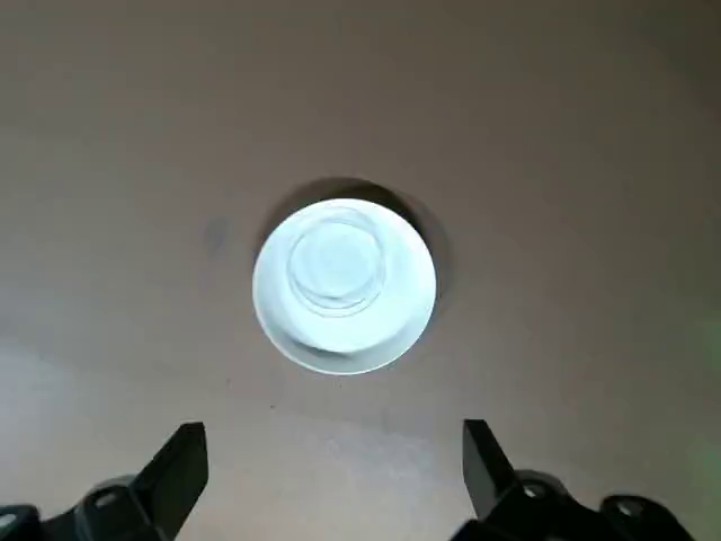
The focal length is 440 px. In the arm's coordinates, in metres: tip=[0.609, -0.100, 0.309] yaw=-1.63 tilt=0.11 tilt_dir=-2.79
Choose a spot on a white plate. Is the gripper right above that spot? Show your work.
White plate: at (344, 275)
Spot straight below the gripper: (341, 263)
Gap right in the picture: about 0.003 m
Gap up in the picture: about -0.014 m
Picture right, in the arm's axes = (cos(yaw), sin(yaw)) = (cos(-1.63), sin(-1.63)) = (-0.059, -0.998)
Picture up, in the arm's axes = (-sin(yaw), cos(yaw)) = (0.998, -0.059)
Move = gap right * picture right + gap up * picture up = 0.003 * (-0.059, -0.998) + (-0.014) * (0.998, -0.059) = (-0.014, -0.002) m
Goal = tip + move = (0.609, -0.100) + (-0.014, -0.002) = (0.595, -0.102) m
Length of the move = sqrt((-0.014)^2 + (-0.002)^2) = 0.014 m
Lined up (within 0.02 m)? 0.014 < 0.02, so yes
